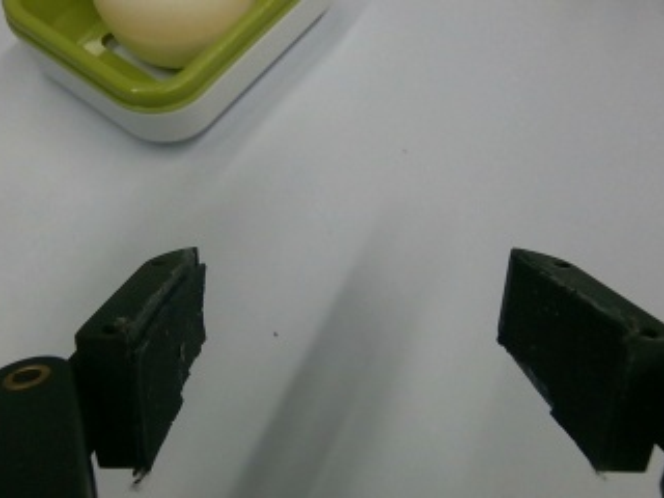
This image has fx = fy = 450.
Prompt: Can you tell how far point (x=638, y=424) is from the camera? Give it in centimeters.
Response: 7.1

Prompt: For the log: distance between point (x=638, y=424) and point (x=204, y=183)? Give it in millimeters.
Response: 161

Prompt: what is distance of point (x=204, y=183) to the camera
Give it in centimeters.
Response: 18.5

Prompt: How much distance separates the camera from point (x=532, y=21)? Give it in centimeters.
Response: 23.5

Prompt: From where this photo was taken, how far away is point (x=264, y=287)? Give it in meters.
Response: 0.172

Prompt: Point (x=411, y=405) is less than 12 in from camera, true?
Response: yes

